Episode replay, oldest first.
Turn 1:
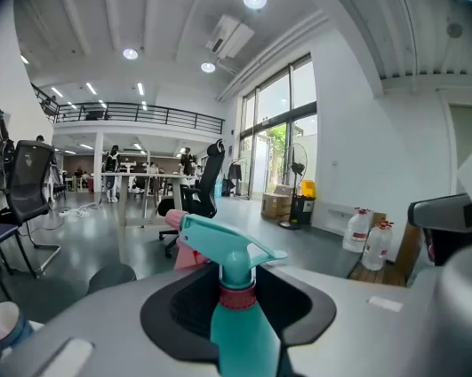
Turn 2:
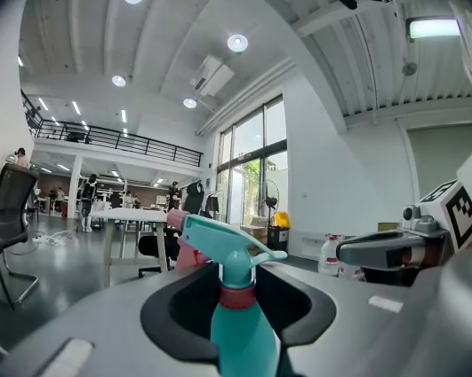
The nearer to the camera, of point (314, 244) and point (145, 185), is point (314, 244).
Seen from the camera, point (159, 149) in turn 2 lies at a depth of 5.4 m.
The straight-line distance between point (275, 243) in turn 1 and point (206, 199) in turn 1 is 1.0 m.
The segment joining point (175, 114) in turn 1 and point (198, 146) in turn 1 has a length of 1.9 m.
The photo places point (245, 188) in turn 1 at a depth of 5.1 m.
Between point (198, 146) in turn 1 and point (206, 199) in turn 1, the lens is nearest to point (206, 199) in turn 1.
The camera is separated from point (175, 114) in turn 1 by 5.2 m.
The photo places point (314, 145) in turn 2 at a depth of 2.5 m.
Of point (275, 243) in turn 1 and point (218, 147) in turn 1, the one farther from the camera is point (275, 243) in turn 1.
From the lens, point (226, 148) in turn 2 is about 5.7 m away.
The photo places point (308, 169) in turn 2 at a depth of 2.6 m.
